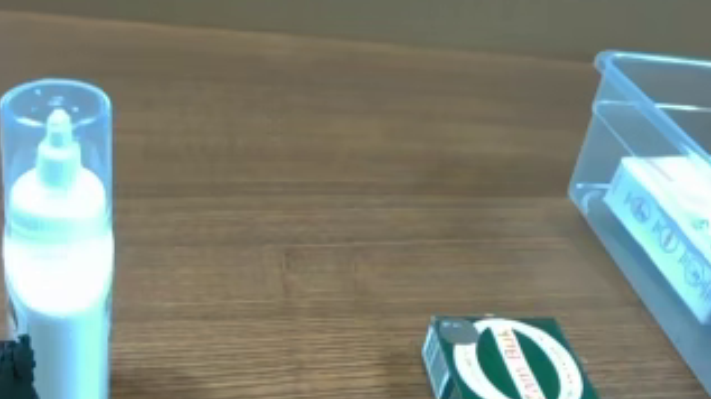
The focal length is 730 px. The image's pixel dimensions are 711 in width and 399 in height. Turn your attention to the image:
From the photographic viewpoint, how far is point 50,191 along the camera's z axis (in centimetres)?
19.9

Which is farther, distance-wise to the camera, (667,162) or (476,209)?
(476,209)

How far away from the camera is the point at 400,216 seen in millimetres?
434

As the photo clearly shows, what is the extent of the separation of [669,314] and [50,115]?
32.4 centimetres

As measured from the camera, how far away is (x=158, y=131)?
1.524 feet

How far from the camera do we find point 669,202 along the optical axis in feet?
1.227

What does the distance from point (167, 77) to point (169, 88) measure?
1.6 cm

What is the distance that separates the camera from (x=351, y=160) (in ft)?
1.551

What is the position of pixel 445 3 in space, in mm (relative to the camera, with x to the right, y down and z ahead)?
(79, -173, 625)

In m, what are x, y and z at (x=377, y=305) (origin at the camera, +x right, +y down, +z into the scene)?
(0.012, 0.052, 0.369)

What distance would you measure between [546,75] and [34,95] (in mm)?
519

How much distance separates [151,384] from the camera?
1.017 feet

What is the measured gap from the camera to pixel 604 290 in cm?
40.9

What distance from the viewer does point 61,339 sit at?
21.8cm

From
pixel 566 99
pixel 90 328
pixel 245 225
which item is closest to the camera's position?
pixel 90 328

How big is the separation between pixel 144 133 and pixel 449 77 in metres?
0.263

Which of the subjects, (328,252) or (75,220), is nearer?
(75,220)

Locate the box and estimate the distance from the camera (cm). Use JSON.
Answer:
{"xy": [709, 236], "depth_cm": 34.9}
